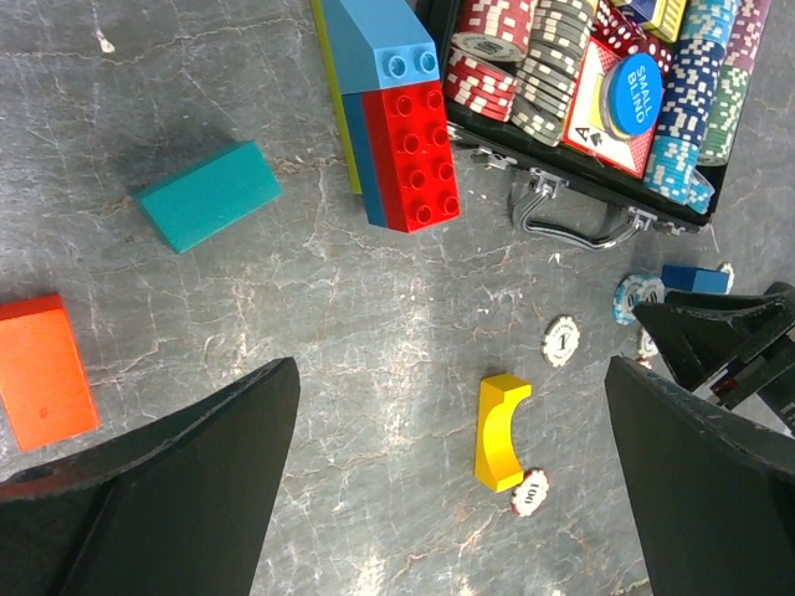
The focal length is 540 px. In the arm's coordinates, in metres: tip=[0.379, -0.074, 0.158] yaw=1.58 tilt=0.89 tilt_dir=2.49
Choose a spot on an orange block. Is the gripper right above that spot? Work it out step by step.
Orange block: pixel (22, 328)
Spot straight below the gripper: (270, 284)
Gap right in the picture ≈ -0.096 m
Gap up in the picture ≈ 0.000 m
Picture right, in the arm's axes = (cos(yaw), sin(yaw)) = (cos(1.58), sin(1.58)) = (-0.009, 1.000)
Picture up, in the arm's axes = (-sin(yaw), cos(yaw)) = (-1.000, -0.009)
Move = gap right × picture right + gap up × picture up = -0.096 × (-0.009, 1.000) + 0.000 × (-1.000, -0.009) = (0.001, -0.096) m
New position = tip + move = (0.379, -0.074) + (0.001, -0.096) = (0.380, -0.170) m
Length of the move = √(0.001² + (-0.096)²) = 0.096 m
Lined up (within 0.02 m)? 0.096 ≥ 0.02, so no
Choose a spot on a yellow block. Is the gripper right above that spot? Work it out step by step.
Yellow block: pixel (502, 390)
Spot straight below the gripper: (270, 284)
Gap right in the picture ≈ 0.142 m
Gap up in the picture ≈ -0.085 m
Picture right, in the arm's axes = (cos(yaw), sin(yaw)) = (cos(1.58), sin(1.58)) = (-0.009, 1.000)
Picture up, in the arm's axes = (-sin(yaw), cos(yaw)) = (-1.000, -0.009)
Move = gap right × picture right + gap up × picture up = 0.142 × (-0.009, 1.000) + (-0.085) × (-1.000, -0.009) = (0.084, 0.143) m
New position = tip + move = (0.379, -0.074) + (0.084, 0.143) = (0.463, 0.069) m
Length of the move = √(0.084² + 0.143²) = 0.166 m
Lined up (within 0.02 m)? 0.166 ≥ 0.02, so no
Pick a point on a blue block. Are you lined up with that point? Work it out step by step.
Blue block: pixel (218, 191)
Spot straight below the gripper: (270, 284)
Gap right in the picture ≈ -0.027 m
Gap up in the picture ≈ 0.045 m
Picture right, in the arm's axes = (cos(yaw), sin(yaw)) = (cos(1.58), sin(1.58)) = (-0.009, 1.000)
Picture up, in the arm's axes = (-sin(yaw), cos(yaw)) = (-1.000, -0.009)
Move = gap right × picture right + gap up × picture up = -0.027 × (-0.009, 1.000) + 0.045 × (-1.000, -0.009) = (-0.045, -0.027) m
New position = tip + move = (0.379, -0.074) + (-0.045, -0.027) = (0.334, -0.101) m
Length of the move = √((-0.045)² + (-0.027)²) = 0.052 m
Lined up (within 0.02 m)? 0.052 ≥ 0.02, so no
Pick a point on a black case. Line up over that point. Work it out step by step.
Black case: pixel (560, 168)
Spot straight below the gripper: (270, 284)
Gap right in the picture ≈ 0.169 m
Gap up in the picture ≈ 0.057 m
Picture right, in the arm's axes = (cos(yaw), sin(yaw)) = (cos(1.58), sin(1.58)) = (-0.009, 1.000)
Picture up, in the arm's axes = (-sin(yaw), cos(yaw)) = (-1.000, -0.009)
Move = gap right × picture right + gap up × picture up = 0.169 × (-0.009, 1.000) + 0.057 × (-1.000, -0.009) = (-0.059, 0.168) m
New position = tip + move = (0.379, -0.074) + (-0.059, 0.168) = (0.320, 0.094) m
Length of the move = √((-0.059)² + 0.168²) = 0.178 m
Lined up before moving (within 0.02 m)? 0.178 ≥ 0.02, so no
